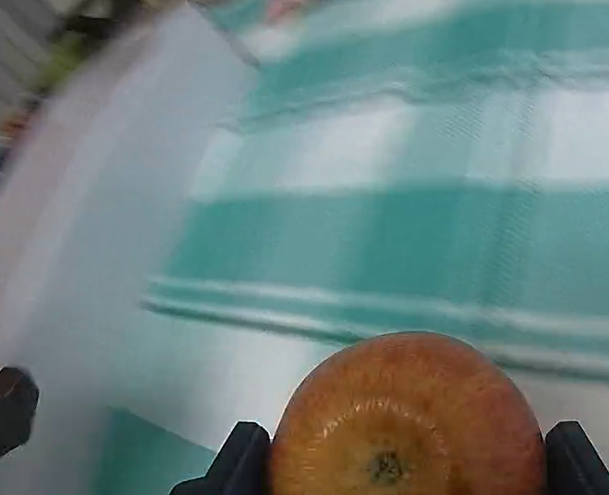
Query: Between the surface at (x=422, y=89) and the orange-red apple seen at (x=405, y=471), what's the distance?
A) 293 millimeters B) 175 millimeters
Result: A)
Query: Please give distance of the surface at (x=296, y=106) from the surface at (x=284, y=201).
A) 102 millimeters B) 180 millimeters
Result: A)
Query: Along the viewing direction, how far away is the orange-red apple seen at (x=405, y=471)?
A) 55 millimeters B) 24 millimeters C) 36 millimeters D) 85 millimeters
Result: D)
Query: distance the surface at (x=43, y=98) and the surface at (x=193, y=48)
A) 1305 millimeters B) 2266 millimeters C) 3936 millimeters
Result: A)
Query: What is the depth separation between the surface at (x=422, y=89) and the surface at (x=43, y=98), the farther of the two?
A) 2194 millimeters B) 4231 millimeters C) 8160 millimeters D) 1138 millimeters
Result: D)
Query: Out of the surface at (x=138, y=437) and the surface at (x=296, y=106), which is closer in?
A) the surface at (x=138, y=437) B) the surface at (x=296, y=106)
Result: A)
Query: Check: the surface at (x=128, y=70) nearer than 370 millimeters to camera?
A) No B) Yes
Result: A)
